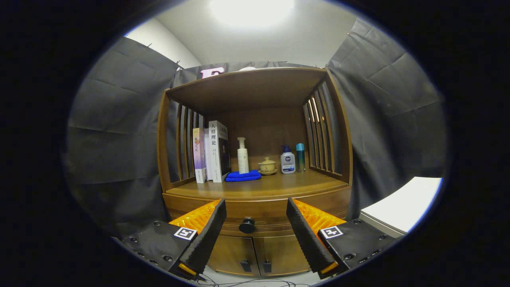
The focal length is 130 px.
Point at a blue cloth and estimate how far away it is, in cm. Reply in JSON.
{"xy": [248, 176], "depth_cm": 46.4}
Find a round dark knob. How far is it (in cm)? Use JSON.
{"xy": [247, 226], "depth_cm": 22.3}
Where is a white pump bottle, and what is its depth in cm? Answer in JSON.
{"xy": [241, 150], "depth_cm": 53.7}
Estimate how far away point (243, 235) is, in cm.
25.7
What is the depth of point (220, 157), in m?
0.484
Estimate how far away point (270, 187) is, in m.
0.352
